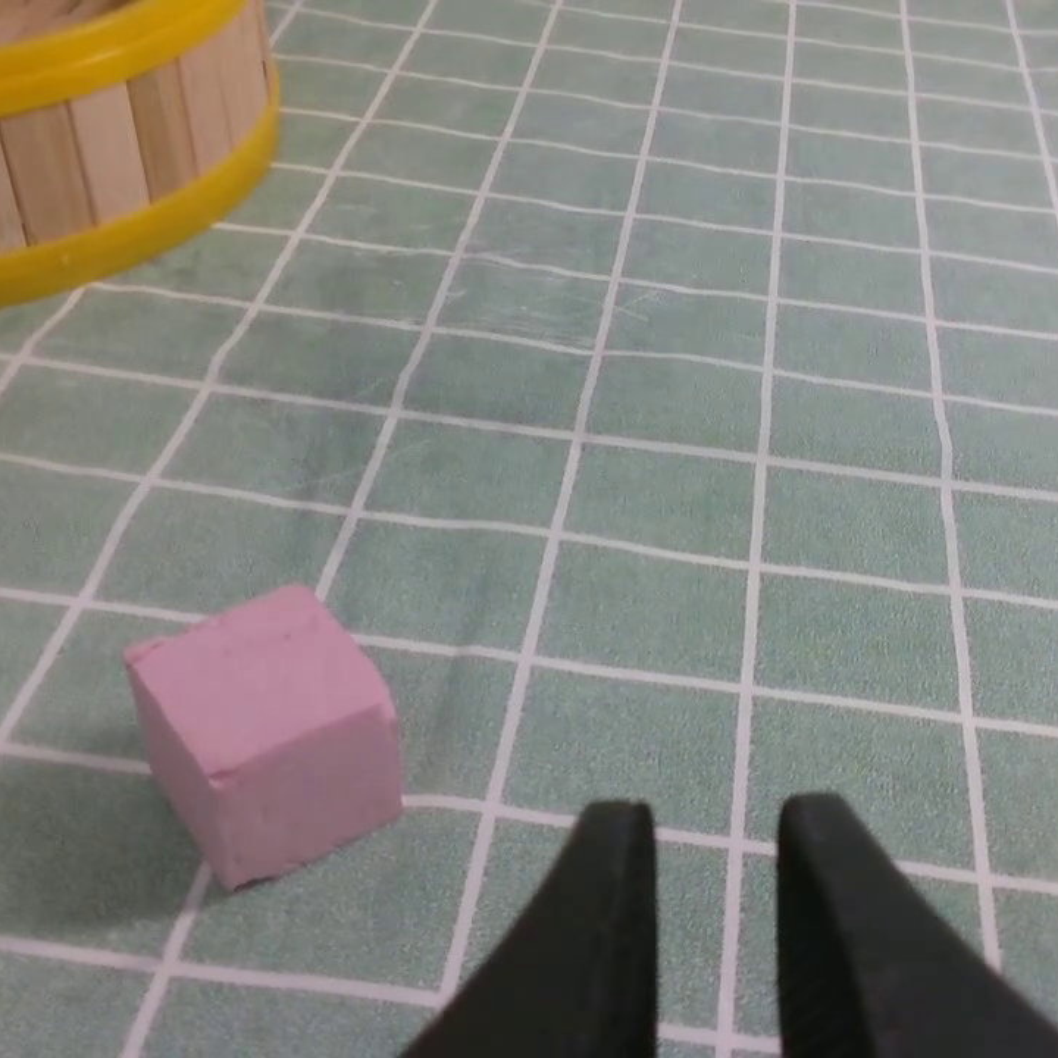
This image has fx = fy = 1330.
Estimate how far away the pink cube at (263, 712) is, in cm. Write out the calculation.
Real size: about 4.9 cm
Endpoints: (223, 613), (323, 857)
Size in pixels = sqrt((323 - 223)^2 + (857 - 613)^2) = 264 px
Depth = focal length * real size / size in pixels = 1330 * 4.9 / 264 = 24.7 cm
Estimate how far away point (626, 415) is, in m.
0.361
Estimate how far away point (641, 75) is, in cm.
52.3
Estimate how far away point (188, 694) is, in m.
0.231
